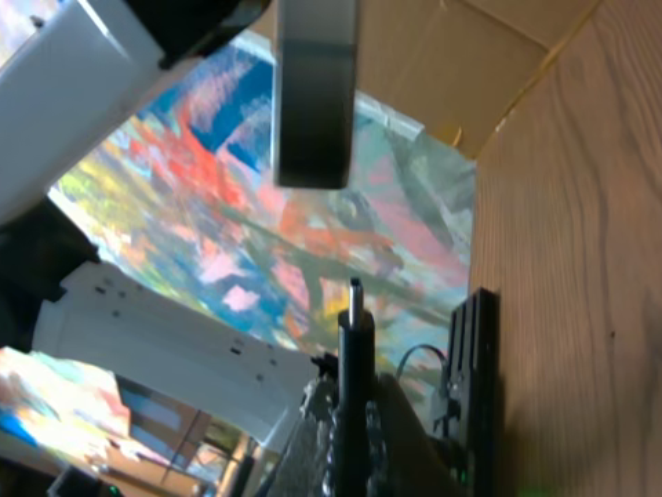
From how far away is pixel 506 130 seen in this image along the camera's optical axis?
27.07 inches

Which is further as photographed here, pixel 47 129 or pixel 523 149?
pixel 523 149

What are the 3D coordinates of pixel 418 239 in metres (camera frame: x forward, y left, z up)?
(0.981, -0.193, 0.020)

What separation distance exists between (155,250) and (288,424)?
1.093m

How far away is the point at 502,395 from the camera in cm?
40.4

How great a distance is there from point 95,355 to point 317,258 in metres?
0.823

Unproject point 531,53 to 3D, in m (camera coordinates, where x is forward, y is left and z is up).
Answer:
(0.635, -0.291, 0.283)

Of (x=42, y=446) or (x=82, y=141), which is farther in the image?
(x=42, y=446)

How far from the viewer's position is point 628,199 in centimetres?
35.4

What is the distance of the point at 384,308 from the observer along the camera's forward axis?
3.874 feet

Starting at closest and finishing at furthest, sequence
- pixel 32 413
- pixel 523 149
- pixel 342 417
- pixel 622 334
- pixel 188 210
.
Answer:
pixel 342 417 → pixel 622 334 → pixel 523 149 → pixel 188 210 → pixel 32 413

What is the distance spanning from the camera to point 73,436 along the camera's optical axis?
2732mm

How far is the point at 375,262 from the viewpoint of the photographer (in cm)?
107.4

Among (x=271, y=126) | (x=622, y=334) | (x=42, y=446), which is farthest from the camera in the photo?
(x=42, y=446)

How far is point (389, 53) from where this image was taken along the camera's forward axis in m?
0.700

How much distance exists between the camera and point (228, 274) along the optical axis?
1282 millimetres

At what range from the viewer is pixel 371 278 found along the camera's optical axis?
1.115 m

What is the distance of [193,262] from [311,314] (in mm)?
366

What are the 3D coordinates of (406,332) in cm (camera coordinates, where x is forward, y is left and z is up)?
(121.9, -20.6, -22.8)

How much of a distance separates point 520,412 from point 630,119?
0.280 meters

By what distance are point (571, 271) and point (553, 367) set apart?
8.9cm

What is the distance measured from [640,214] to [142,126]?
95.3 cm

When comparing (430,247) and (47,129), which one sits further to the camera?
(430,247)
